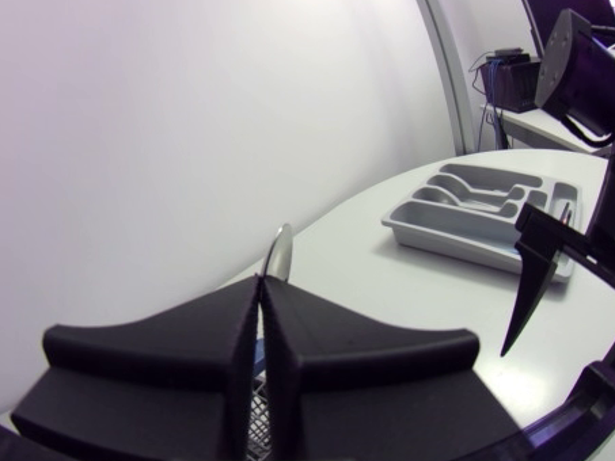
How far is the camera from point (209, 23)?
1.678 feet

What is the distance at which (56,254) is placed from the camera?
415 mm

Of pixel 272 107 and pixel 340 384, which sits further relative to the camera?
pixel 272 107

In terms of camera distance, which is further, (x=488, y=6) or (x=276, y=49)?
(x=488, y=6)

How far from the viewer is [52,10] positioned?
0.966 feet

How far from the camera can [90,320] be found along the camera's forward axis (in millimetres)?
474

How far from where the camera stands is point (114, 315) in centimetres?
50.7

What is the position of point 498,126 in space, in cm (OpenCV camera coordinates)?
(88.8, -43.6, 114.6)

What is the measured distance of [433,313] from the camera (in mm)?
401

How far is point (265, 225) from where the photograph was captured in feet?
2.294

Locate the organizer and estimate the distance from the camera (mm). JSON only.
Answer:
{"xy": [478, 214], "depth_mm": 475}

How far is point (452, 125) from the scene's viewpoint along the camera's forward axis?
82.4 centimetres

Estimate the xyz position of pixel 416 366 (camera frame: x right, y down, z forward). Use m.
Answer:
(0.017, 0.021, 0.043)

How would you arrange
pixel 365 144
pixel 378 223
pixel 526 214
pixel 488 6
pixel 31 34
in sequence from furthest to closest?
pixel 488 6 → pixel 365 144 → pixel 378 223 → pixel 31 34 → pixel 526 214

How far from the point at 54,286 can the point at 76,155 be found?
0.822ft

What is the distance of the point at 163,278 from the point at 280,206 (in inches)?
12.28

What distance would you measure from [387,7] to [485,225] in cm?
87.8

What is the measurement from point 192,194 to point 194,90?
0.212 meters
